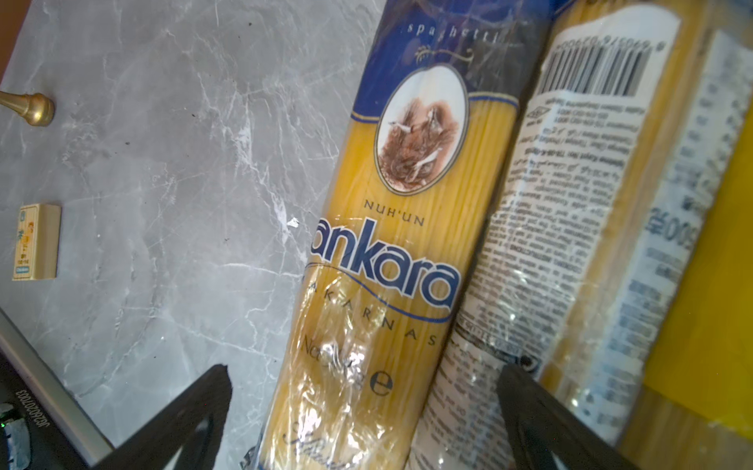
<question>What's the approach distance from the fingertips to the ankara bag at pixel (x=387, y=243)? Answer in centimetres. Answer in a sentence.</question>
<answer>In the gripper's forward direction, the gap from the tips to the ankara bag at pixel (x=387, y=243) measures 3.8 cm.</answer>
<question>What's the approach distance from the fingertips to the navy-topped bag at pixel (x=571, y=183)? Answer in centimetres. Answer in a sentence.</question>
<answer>In the gripper's forward direction, the gap from the tips to the navy-topped bag at pixel (x=571, y=183) measures 2.9 cm.</answer>
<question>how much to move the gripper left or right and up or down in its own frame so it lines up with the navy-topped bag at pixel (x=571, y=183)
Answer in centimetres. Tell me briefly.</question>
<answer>You'd move 7.4 cm to the right and 5.8 cm up.</answer>
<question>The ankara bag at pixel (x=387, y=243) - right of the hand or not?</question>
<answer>Yep.</answer>
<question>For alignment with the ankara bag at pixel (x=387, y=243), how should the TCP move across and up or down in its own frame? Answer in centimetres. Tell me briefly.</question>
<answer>You'd move 1.0 cm to the right and 3.0 cm up.</answer>
